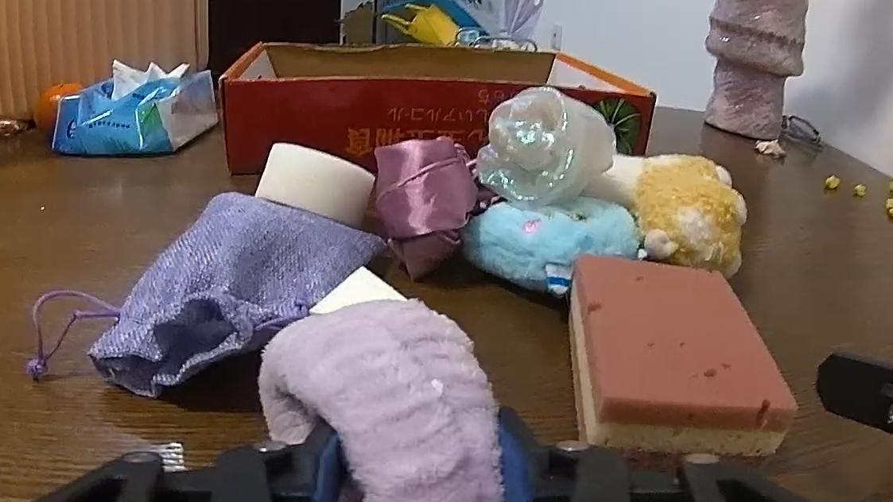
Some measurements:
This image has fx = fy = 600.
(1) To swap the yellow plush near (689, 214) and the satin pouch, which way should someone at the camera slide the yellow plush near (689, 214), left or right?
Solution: left
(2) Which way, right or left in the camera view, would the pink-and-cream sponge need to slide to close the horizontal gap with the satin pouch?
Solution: left
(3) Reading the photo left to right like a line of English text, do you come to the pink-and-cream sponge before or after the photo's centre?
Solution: after
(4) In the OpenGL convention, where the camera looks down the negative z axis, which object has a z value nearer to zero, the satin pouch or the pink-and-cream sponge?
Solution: the pink-and-cream sponge
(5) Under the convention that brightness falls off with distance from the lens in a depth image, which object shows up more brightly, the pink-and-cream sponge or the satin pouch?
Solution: the pink-and-cream sponge
